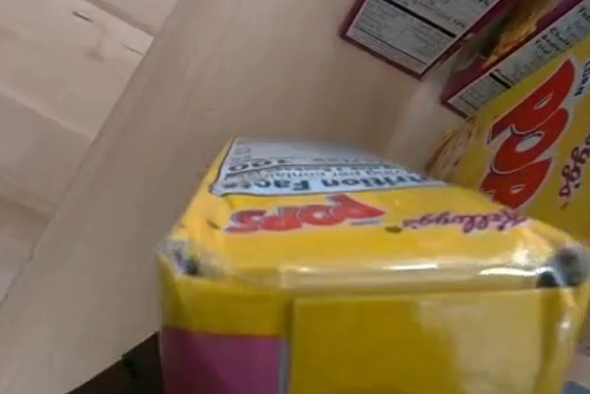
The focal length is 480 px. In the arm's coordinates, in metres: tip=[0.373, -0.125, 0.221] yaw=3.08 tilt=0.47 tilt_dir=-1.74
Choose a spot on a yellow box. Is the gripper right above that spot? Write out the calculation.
Yellow box: at (373, 335)
Where the gripper would land: (308, 314)
Error right in the picture ≈ -0.001 m
Error up in the picture ≈ 0.002 m
Picture right, in the arm's axes = (cos(yaw), sin(yaw)) = (cos(3.08), sin(3.08)) = (-0.998, 0.062)
Picture up, in the arm's axes = (-sin(yaw), cos(yaw)) = (-0.062, -0.998)
Move = error right × picture right + error up × picture up = -0.001 × (-0.998, 0.062) + 0.002 × (-0.062, -0.998) = (0.001, -0.002) m
Target = tip + move = (0.373, -0.125) + (0.001, -0.002) = (0.374, -0.127) m
Length of the move = √(0.001² + (-0.002)²) = 0.002 m
Lined up (within 0.02 m)? 0.002 < 0.02, so yes
